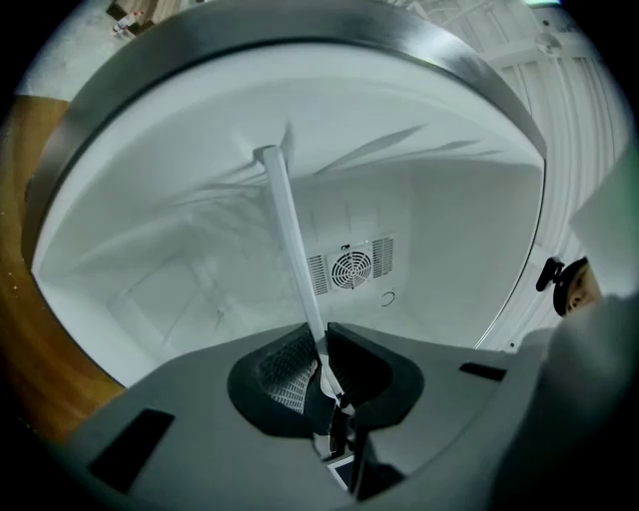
In this image, the depth of the spot at pixel 341,339 is roughly 0.080 m.
Relative to the camera, the spot at pixel 418,225 sits at a depth of 0.255 m.
Depth comparison of the spot at pixel 353,291 and the spot at pixel 278,342: the farther is the spot at pixel 353,291.
Out of the spot at pixel 423,275 and the spot at pixel 315,209, the one further from the camera is the spot at pixel 423,275.
Seen from the camera, the spot at pixel 360,198 lies at a depth of 0.225 m.
